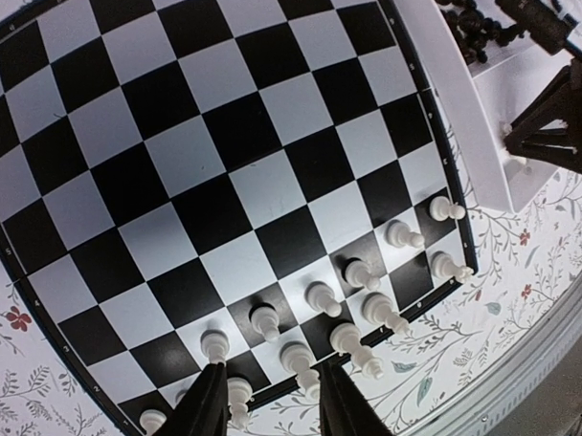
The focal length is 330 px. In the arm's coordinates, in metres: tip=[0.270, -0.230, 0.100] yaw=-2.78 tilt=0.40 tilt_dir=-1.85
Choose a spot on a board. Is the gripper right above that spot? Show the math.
Board: pixel (191, 152)
Going straight down, the gripper lands at: (238, 291)
Gap right in the picture ≈ -0.021 m
Gap up in the picture ≈ 0.073 m
Picture right, in the arm's axes = (cos(yaw), sin(yaw)) = (cos(-2.78), sin(-2.78)) = (-0.935, -0.354)
Picture up, in the arm's axes = (-sin(yaw), cos(yaw)) = (0.354, -0.935)
Move = gap right × picture right + gap up × picture up = -0.021 × (-0.935, -0.354) + 0.073 × (0.354, -0.935) = (0.045, -0.061) m
Goal = tip + move = (0.270, -0.230) + (0.045, -0.061) = (0.315, -0.291) m
Distance to move = √(0.045² + (-0.061)²) = 0.076 m
Lined up (within 0.02 m)? 0.076 ≥ 0.02, so no
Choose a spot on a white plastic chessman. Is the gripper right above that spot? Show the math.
White plastic chessman: pixel (345, 338)
Going straight down, the gripper lands at: (238, 291)
Gap right in the picture ≈ 0.059 m
Gap up in the picture ≈ -0.033 m
Picture right, in the arm's axes = (cos(yaw), sin(yaw)) = (cos(-2.78), sin(-2.78)) = (-0.935, -0.354)
Picture up, in the arm's axes = (-sin(yaw), cos(yaw)) = (0.354, -0.935)
Move = gap right × picture right + gap up × picture up = 0.059 × (-0.935, -0.354) + (-0.033) × (0.354, -0.935) = (-0.067, 0.010) m
Goal = tip + move = (0.270, -0.230) + (-0.067, 0.010) = (0.203, -0.220) m
Distance to move = √((-0.067)² + 0.010²) = 0.068 m
Lined up (within 0.02 m)? 0.068 ≥ 0.02, so no
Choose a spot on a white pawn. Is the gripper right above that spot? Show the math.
White pawn: pixel (319, 294)
Going straight down, the gripper lands at: (238, 291)
Gap right in the picture ≈ 0.044 m
Gap up in the picture ≈ -0.004 m
Picture right, in the arm's axes = (cos(yaw), sin(yaw)) = (cos(-2.78), sin(-2.78)) = (-0.935, -0.354)
Picture up, in the arm's axes = (-sin(yaw), cos(yaw)) = (0.354, -0.935)
Move = gap right × picture right + gap up × picture up = 0.044 × (-0.935, -0.354) + (-0.004) × (0.354, -0.935) = (-0.043, -0.012) m
Goal = tip + move = (0.270, -0.230) + (-0.043, -0.012) = (0.227, -0.242) m
Distance to move = √((-0.043)² + (-0.012)²) = 0.045 m
Lined up (within 0.02 m)? 0.045 ≥ 0.02, so no
